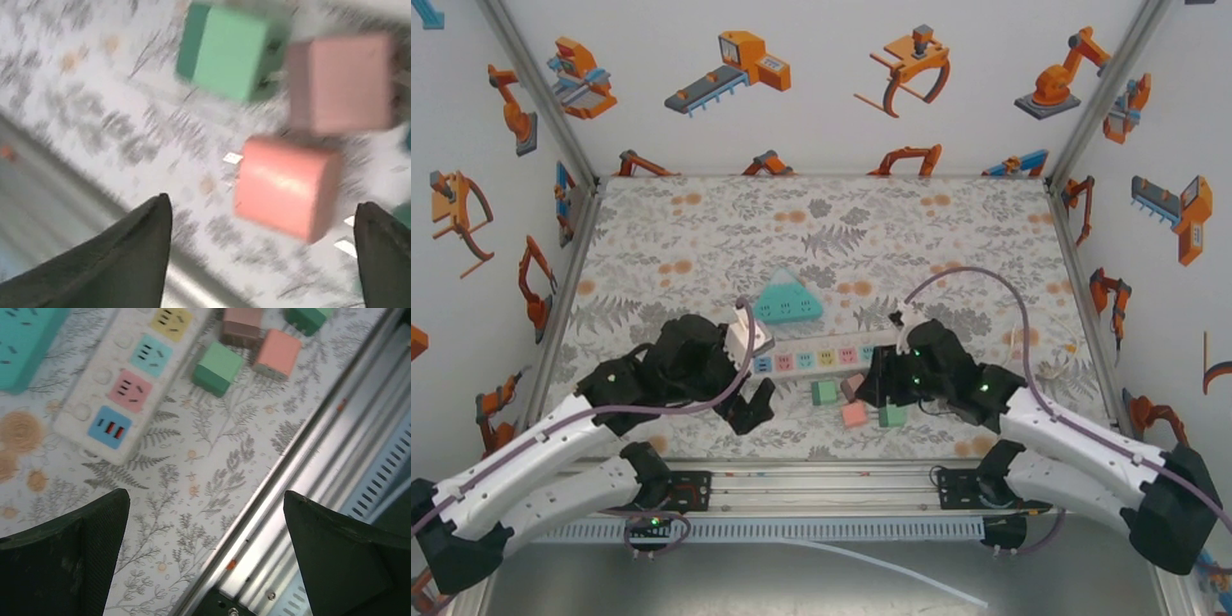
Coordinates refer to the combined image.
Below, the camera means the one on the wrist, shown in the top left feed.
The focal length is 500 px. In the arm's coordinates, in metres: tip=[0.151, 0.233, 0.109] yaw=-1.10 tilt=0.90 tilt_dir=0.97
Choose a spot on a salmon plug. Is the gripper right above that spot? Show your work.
Salmon plug: at (287, 184)
Spot straight below the gripper: (374, 167)
Error right in the picture ≈ -0.030 m
Error up in the picture ≈ -0.006 m
Picture right, in the arm's axes = (cos(yaw), sin(yaw)) = (cos(-1.10), sin(-1.10)) = (0.454, -0.891)
Picture up, in the arm's axes = (-sin(yaw), cos(yaw)) = (0.891, 0.454)
Move = error right * picture right + error up * picture up = -0.030 * (0.454, -0.891) + (-0.006) * (0.891, 0.454) = (-0.019, 0.024) m
Target = tip + move = (0.151, 0.233) + (-0.019, 0.024) = (0.132, 0.257) m
Length of the move = sqrt((-0.019)^2 + 0.024^2) = 0.031 m
Lined up (within 0.02 m)? 0.031 >= 0.02, so no
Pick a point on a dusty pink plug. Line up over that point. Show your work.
Dusty pink plug: at (340, 82)
Spot straight below the gripper: (374, 167)
Error right in the picture ≈ -0.006 m
Error up in the picture ≈ 0.039 m
Picture right, in the arm's axes = (cos(yaw), sin(yaw)) = (cos(-1.10), sin(-1.10)) = (0.454, -0.891)
Picture up, in the arm's axes = (-sin(yaw), cos(yaw)) = (0.891, 0.454)
Move = error right * picture right + error up * picture up = -0.006 * (0.454, -0.891) + 0.039 * (0.891, 0.454) = (0.032, 0.023) m
Target = tip + move = (0.151, 0.233) + (0.032, 0.023) = (0.183, 0.256) m
Length of the move = sqrt(0.032^2 + 0.023^2) = 0.039 m
Lined up already (within 0.02 m)? 0.039 >= 0.02, so no
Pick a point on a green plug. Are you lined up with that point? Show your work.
Green plug: at (234, 53)
Spot straight below the gripper: (374, 167)
Error right in the picture ≈ -0.059 m
Error up in the picture ≈ 0.052 m
Picture right, in the arm's axes = (cos(yaw), sin(yaw)) = (cos(-1.10), sin(-1.10)) = (0.454, -0.891)
Picture up, in the arm's axes = (-sin(yaw), cos(yaw)) = (0.891, 0.454)
Move = error right * picture right + error up * picture up = -0.059 * (0.454, -0.891) + 0.052 * (0.891, 0.454) = (0.020, 0.076) m
Target = tip + move = (0.151, 0.233) + (0.020, 0.076) = (0.171, 0.309) m
Length of the move = sqrt(0.020^2 + 0.076^2) = 0.079 m
Lined up (within 0.02 m)? 0.079 >= 0.02, so no
